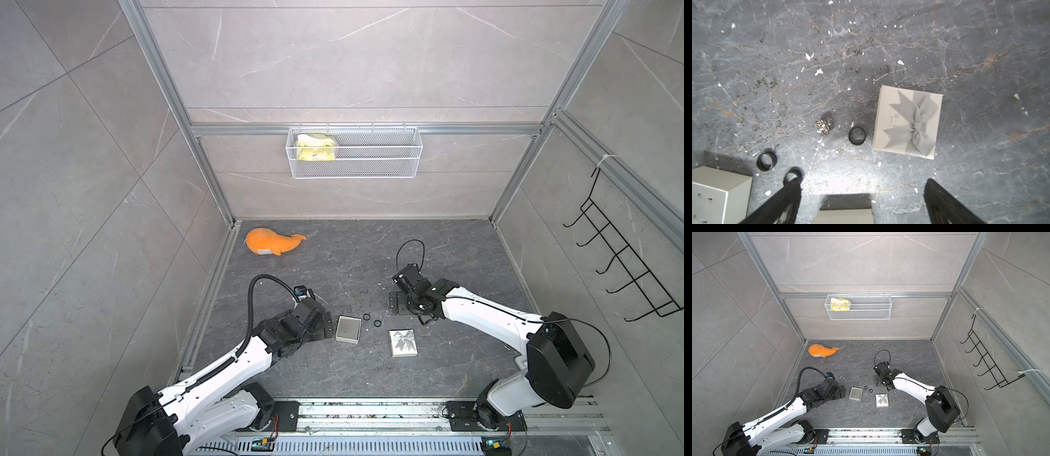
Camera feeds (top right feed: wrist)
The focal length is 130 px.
What depth does the camera see the bow-topped box at pixel (907,122) at? 15.2 centimeters.
Determine the physical width of the bow-topped box at pixel (907,122). 7.6 centimeters.
